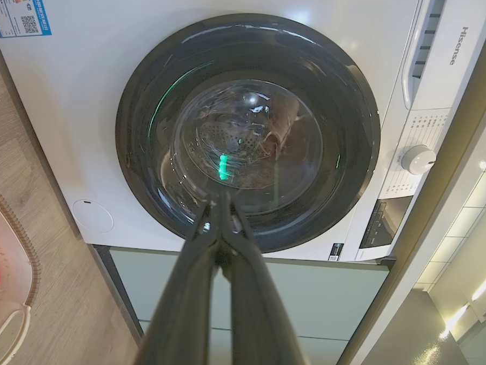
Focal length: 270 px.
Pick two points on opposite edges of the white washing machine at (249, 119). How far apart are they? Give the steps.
Actual size ≈ 78.1 cm
Endpoints: (30, 119), (450, 119)
Size in the image = 450 - 30 = 420 px
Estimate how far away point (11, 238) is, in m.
0.39
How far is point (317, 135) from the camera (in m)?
0.48
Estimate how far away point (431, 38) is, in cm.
36.5
